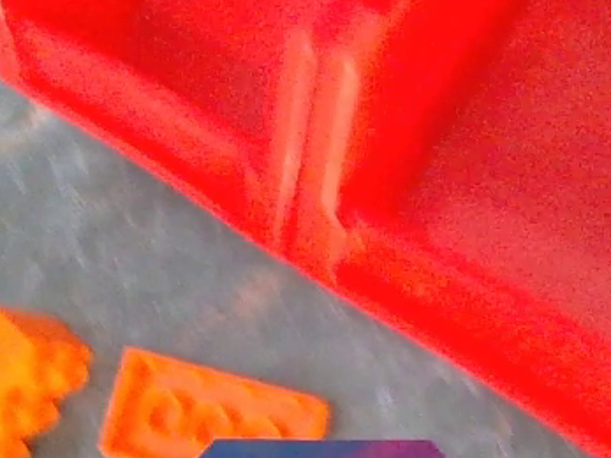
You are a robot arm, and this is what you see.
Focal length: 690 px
what is distance of point (x=175, y=66) to the camera
No need to be exact. Tell me briefly. Maybe 24 cm.
Between point (x=377, y=184) and point (x=252, y=370), how far is it? No need to be exact. Tell me briefly. About 7 cm apart.
What's the camera's distance to point (x=610, y=383)? No need to be exact. Tell me briefly. Roughly 14 cm.
Need depth of point (x=377, y=184) from the camera. No need to be exact. Tell me briefly. 19 cm from the camera.
Calculate the distance from point (x=610, y=383) to point (x=416, y=219). No need to be exact. Tell me briefly. Estimated: 8 cm.
I'd like to know the distance between point (x=138, y=291) and point (x=11, y=73). No need to be exact. Tell me briefly. About 8 cm.
Less than 30 cm between the lens and point (x=252, y=370)? Yes or no? Yes
